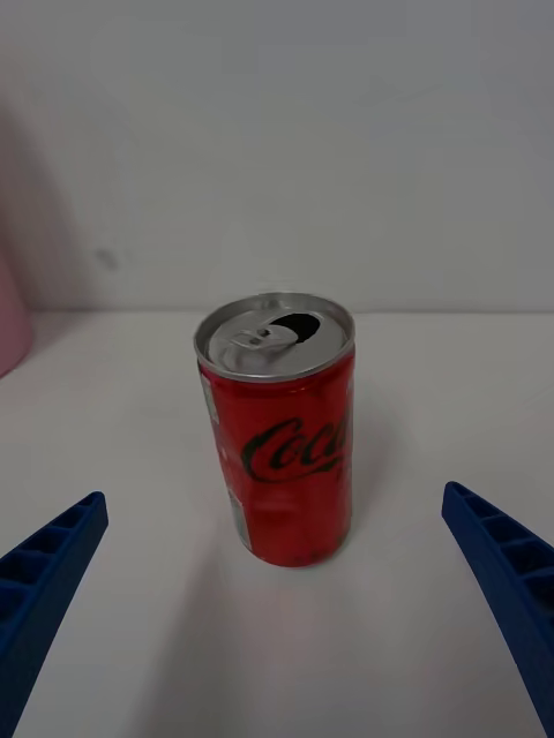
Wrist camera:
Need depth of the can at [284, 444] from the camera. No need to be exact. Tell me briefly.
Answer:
Depth: 15 centimetres.
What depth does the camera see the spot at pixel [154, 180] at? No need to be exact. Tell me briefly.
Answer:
Its depth is about 33 centimetres.
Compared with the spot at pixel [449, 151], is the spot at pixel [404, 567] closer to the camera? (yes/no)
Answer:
Yes
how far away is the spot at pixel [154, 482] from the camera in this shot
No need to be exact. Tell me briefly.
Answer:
I'd say 24 centimetres.
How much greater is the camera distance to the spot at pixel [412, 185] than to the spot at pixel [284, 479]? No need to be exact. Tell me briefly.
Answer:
The spot at pixel [412, 185] is 15 centimetres farther back.
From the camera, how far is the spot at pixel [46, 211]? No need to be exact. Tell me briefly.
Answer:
Close to 36 centimetres.
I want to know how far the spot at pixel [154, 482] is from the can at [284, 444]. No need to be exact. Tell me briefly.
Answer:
approx 12 centimetres
